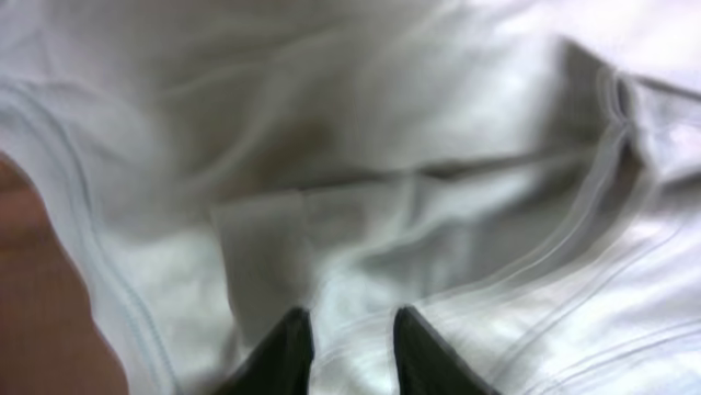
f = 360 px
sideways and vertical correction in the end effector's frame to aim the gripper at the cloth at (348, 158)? It's 1 mm left and 31 mm up.
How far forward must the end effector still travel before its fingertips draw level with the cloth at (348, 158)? 43 mm more.
